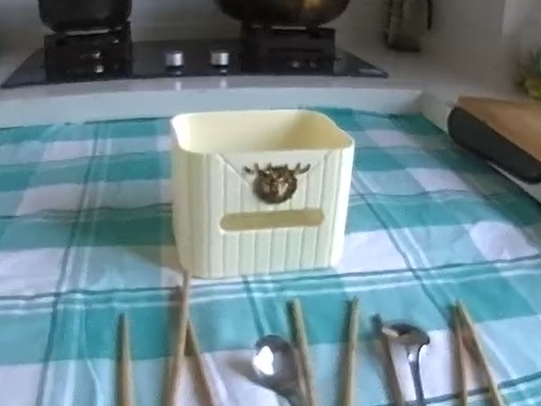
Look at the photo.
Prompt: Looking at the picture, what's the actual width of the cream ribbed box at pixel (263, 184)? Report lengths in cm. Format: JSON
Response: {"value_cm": 16.1}

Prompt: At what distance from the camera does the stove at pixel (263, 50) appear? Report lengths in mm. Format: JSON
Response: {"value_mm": 1128}

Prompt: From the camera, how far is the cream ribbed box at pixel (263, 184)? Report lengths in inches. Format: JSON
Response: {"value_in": 19.1}

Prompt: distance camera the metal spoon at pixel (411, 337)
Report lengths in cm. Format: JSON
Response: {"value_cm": 44.6}

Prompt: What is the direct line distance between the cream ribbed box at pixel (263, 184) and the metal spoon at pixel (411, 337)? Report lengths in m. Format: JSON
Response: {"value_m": 0.180}

